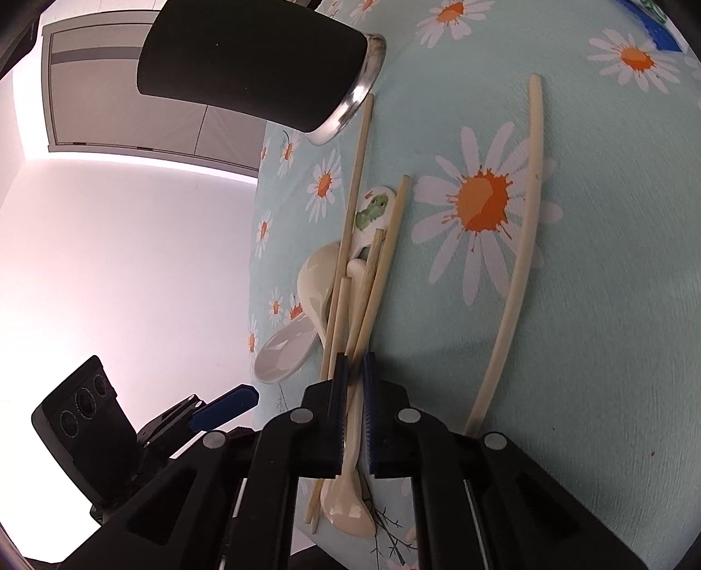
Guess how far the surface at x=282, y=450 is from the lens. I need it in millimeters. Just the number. 63
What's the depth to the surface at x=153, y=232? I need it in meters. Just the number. 1.20
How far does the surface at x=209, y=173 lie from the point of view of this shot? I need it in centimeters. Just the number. 146
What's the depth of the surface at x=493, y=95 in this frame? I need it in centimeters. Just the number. 8
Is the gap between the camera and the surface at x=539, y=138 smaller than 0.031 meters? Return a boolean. False
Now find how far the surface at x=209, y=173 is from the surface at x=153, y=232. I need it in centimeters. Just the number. 51
